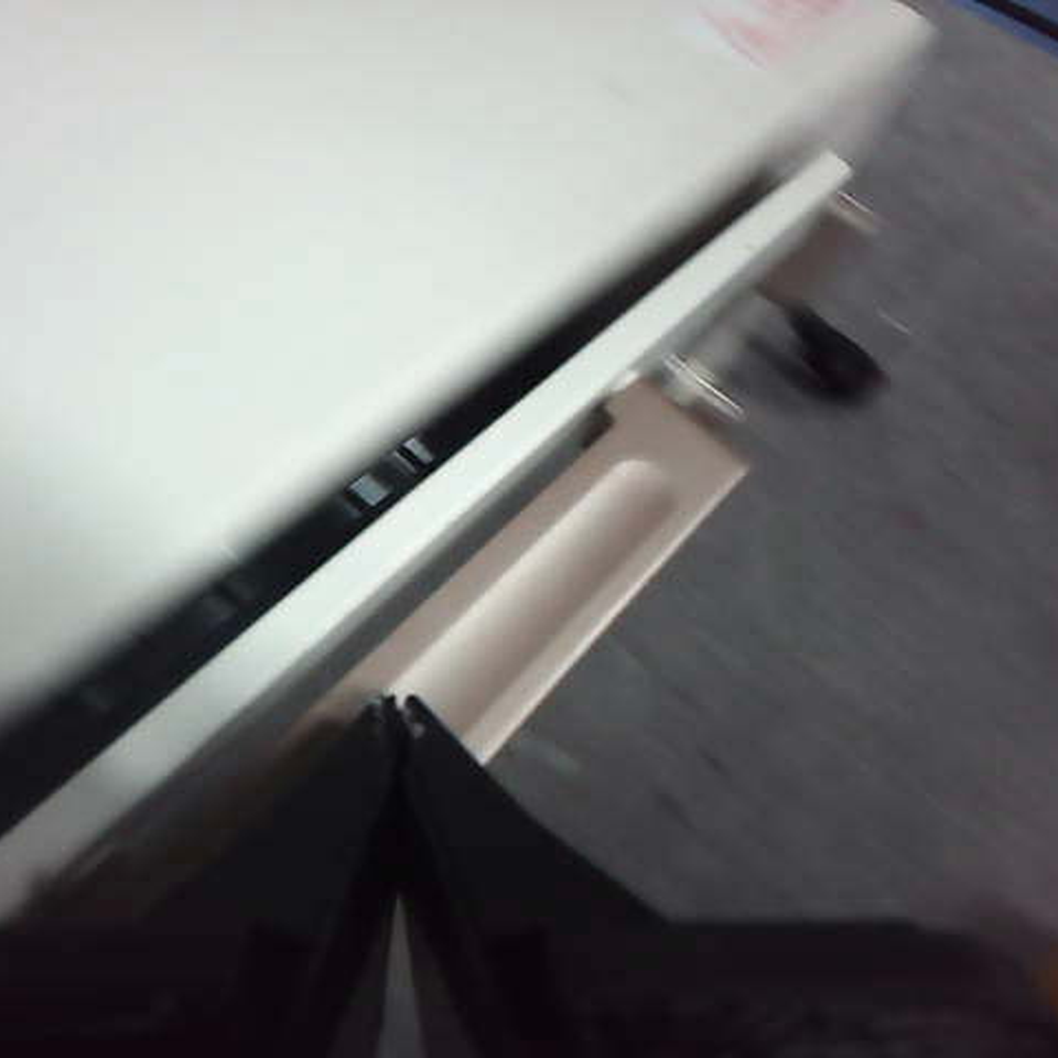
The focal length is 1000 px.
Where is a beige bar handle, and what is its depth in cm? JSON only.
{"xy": [514, 618], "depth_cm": 15.3}
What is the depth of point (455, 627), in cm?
15.1
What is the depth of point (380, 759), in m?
0.11
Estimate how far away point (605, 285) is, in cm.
18.9
